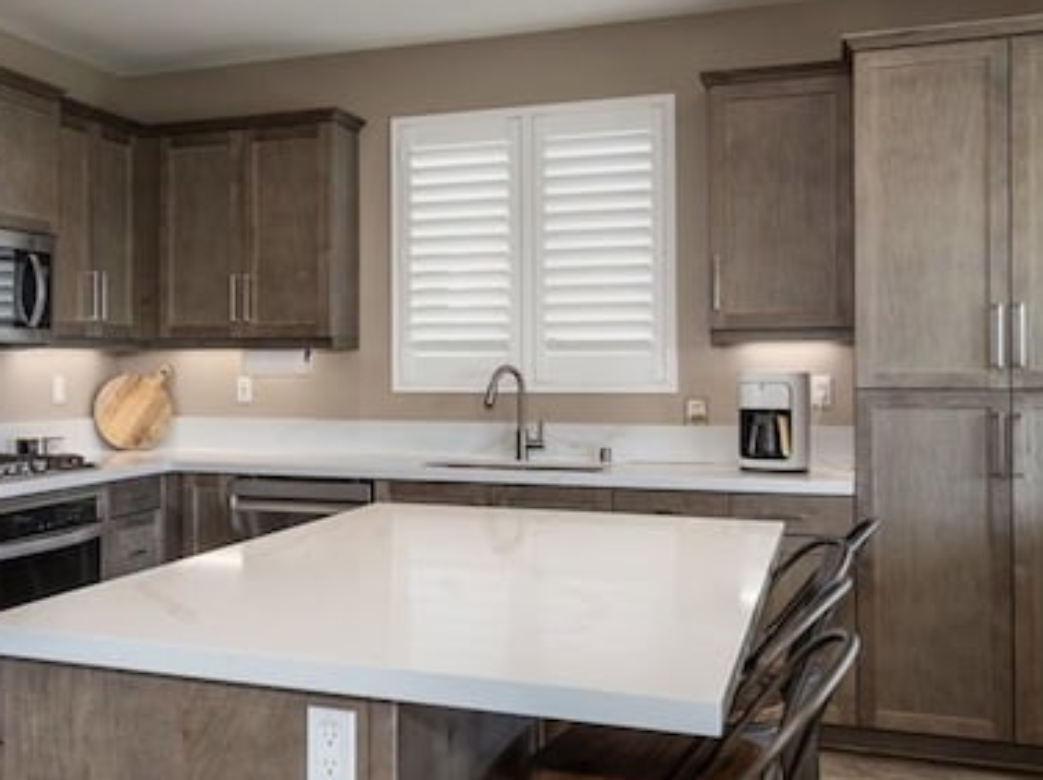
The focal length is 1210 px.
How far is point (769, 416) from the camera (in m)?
4.21
